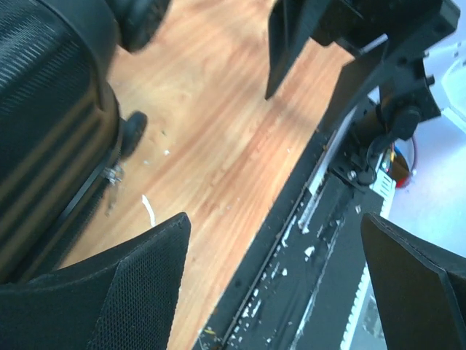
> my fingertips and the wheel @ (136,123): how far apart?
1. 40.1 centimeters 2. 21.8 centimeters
2
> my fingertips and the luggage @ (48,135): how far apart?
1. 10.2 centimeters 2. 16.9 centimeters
1
